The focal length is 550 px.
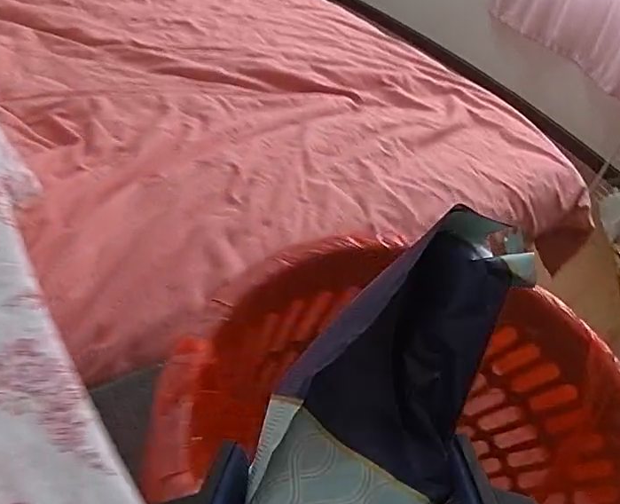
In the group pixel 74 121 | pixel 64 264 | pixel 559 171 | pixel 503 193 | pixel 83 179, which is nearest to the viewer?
pixel 64 264

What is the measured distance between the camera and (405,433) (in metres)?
0.099

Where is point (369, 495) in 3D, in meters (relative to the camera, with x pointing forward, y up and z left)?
(0.093, -0.045, -0.011)

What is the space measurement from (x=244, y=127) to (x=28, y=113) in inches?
14.24

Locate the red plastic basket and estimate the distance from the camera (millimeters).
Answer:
(554, 377), 331 millimeters

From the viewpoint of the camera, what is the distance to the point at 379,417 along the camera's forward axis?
0.327ft

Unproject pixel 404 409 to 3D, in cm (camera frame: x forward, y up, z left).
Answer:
(10.0, -3.0, -1.8)

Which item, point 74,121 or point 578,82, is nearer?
point 74,121

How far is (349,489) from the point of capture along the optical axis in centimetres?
9.3

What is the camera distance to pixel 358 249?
1.051 feet

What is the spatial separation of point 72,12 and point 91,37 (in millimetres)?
183

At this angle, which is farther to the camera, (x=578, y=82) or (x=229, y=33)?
(x=578, y=82)

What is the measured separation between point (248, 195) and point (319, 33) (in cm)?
73.5

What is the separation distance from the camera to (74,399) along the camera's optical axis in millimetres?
205

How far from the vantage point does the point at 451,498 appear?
9.7 cm

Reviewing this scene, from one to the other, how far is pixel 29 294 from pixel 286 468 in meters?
0.195

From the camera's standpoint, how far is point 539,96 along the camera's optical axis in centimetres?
234.2

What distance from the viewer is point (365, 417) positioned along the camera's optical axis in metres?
0.099
